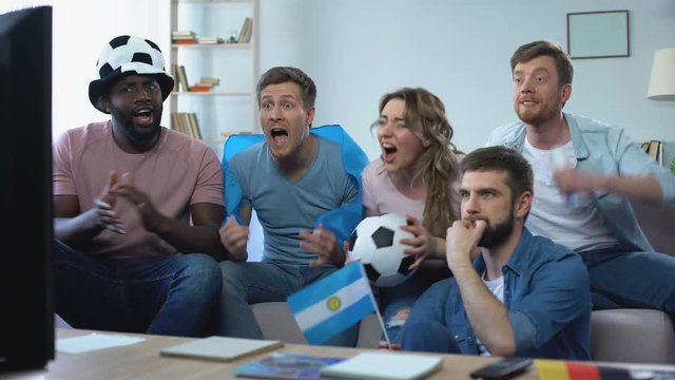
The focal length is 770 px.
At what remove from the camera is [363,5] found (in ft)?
18.9

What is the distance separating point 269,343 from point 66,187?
1.46 meters

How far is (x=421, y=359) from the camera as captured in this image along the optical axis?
1116 mm

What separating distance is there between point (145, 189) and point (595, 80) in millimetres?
3770

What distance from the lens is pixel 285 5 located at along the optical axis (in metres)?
5.85

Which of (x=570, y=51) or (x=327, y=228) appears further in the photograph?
(x=570, y=51)

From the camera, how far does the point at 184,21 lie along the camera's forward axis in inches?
233

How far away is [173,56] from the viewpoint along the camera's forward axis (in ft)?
18.6

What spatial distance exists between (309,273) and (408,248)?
17.0 inches

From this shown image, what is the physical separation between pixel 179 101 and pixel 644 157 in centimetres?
414

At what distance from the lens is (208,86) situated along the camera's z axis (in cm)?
571

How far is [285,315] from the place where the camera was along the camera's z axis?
2367mm

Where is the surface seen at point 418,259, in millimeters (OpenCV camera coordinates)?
(234, 201, 2238)

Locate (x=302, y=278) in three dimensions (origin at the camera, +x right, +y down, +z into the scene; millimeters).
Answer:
(-117, 291, 2543)

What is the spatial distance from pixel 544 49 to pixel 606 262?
744mm

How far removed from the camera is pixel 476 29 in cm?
555

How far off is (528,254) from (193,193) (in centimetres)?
120

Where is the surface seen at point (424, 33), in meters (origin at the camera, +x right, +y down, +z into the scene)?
(0.64, -1.15, 5.64)

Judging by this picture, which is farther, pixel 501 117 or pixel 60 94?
pixel 501 117

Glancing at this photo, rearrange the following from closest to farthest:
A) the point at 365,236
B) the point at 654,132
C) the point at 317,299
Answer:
the point at 317,299 < the point at 365,236 < the point at 654,132

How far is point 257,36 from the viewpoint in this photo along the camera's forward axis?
5.73 metres

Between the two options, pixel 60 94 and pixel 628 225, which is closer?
pixel 628 225

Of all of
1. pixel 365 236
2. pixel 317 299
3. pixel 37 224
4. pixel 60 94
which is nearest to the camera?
pixel 37 224
